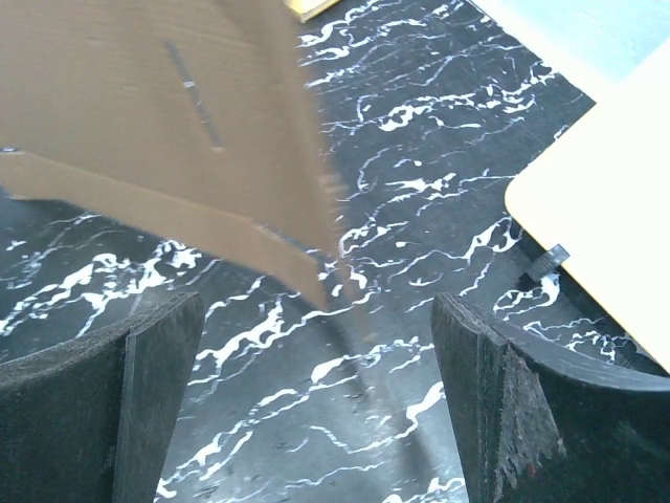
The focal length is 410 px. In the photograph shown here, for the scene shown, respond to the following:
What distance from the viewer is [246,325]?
1.088 feet

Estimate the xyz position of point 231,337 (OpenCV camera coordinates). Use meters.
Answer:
(-0.083, 0.066, 0.327)

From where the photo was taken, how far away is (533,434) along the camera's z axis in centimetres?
8.1

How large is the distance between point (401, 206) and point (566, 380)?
1.017ft

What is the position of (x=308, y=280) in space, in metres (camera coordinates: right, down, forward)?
(-0.023, 0.020, 0.339)

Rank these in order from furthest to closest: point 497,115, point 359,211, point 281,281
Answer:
point 497,115 → point 359,211 → point 281,281

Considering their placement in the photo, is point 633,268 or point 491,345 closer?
point 491,345

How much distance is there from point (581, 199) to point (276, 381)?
263 mm

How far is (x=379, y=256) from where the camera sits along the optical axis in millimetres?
351

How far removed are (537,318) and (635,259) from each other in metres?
0.076

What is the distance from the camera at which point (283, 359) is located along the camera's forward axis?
0.316m

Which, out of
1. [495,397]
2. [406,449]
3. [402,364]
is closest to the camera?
[495,397]

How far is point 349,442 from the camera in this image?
0.932 feet

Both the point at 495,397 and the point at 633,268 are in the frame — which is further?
the point at 633,268

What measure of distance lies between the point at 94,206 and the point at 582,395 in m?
0.420

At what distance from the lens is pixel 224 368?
31.6cm

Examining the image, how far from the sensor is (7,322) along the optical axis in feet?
1.155

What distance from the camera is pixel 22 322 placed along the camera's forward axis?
35.1cm

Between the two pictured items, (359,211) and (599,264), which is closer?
(599,264)

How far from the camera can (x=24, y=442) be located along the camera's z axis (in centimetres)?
6.4

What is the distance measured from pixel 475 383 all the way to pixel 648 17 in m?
0.428

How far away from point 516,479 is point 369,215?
11.60 inches

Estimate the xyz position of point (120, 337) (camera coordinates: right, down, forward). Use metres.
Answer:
(-0.050, 0.019, 0.095)
